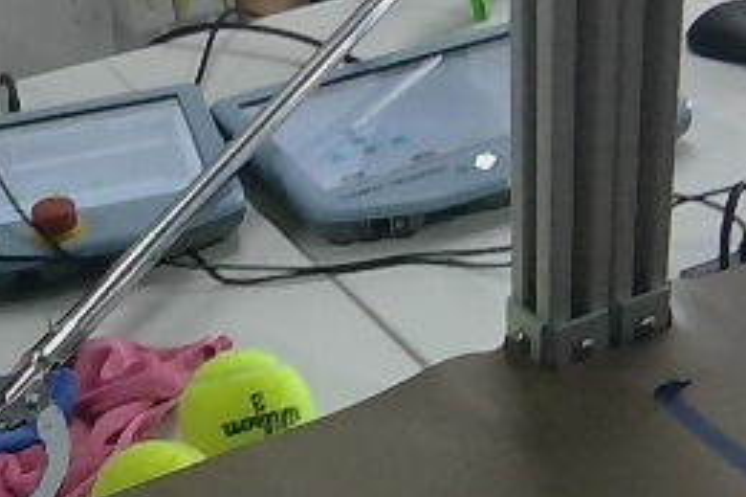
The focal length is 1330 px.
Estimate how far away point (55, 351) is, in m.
0.750
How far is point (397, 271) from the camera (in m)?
0.847
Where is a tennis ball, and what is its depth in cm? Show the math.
Pixel: (242, 395)
Edges: (179, 421), (299, 373)
Apparent span = sqrt((299 - 179)^2 + (421 - 373)^2) = 129 px
Actual span: about 6.4 cm
Depth = focal length * actual span / apparent span = 1330 * 6.4 / 129 = 66.0 cm
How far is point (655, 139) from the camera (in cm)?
52.7
